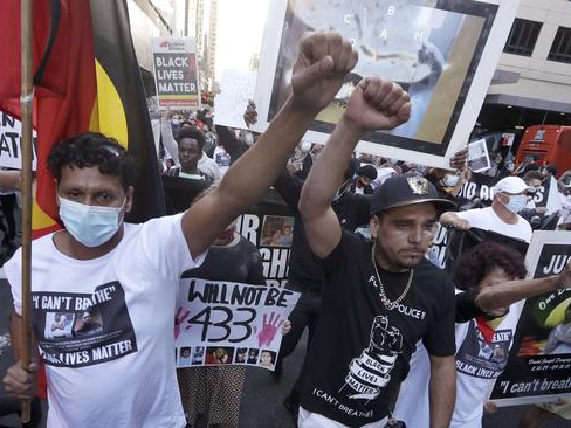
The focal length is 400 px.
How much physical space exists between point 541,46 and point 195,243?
101 feet

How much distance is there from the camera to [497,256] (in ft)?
7.67

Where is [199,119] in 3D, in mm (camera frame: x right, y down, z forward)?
(-2806, -3082, 13091)

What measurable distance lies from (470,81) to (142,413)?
2.17 meters

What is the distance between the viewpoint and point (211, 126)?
49.5 ft

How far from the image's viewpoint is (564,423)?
3.52 meters

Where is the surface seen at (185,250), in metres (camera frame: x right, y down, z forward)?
(-0.37, 0.14, 1.50)

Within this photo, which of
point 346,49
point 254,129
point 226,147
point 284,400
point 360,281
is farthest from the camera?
point 226,147

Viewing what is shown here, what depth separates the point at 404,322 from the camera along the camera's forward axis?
1.76 m

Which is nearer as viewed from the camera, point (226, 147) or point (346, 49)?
point (346, 49)

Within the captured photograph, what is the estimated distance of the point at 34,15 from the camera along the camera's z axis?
1.66 meters

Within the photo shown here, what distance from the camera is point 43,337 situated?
155cm

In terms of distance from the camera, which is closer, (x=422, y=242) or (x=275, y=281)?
(x=422, y=242)

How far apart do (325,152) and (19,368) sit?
1.47 meters

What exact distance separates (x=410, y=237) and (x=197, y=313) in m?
1.29

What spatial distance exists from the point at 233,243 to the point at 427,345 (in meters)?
1.36

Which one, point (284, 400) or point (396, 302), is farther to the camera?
point (284, 400)

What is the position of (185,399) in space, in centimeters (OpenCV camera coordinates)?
(-68, 127, 275)

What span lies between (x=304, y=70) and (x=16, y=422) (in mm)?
3259

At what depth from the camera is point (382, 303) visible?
1.78 meters

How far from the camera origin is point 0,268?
497cm

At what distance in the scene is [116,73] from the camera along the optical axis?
2047mm

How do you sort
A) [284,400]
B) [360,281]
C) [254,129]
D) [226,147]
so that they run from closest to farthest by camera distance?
[360,281], [254,129], [284,400], [226,147]
